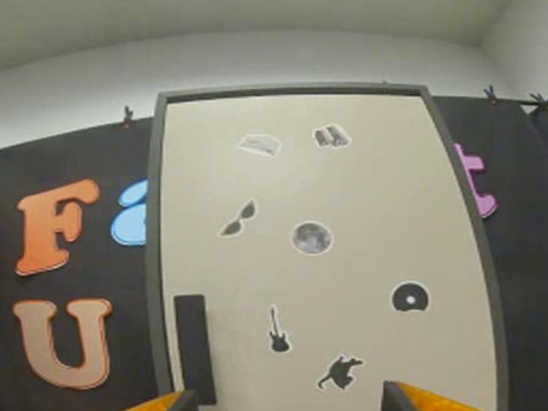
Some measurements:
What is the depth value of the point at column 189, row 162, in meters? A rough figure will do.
Around 0.47 m
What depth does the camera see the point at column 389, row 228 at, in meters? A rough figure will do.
Around 0.44 m
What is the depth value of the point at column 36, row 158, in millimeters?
Around 1176 mm
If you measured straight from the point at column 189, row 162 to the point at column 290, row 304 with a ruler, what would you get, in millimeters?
Around 229 mm
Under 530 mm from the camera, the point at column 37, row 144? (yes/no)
No
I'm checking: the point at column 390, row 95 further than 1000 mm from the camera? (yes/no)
No
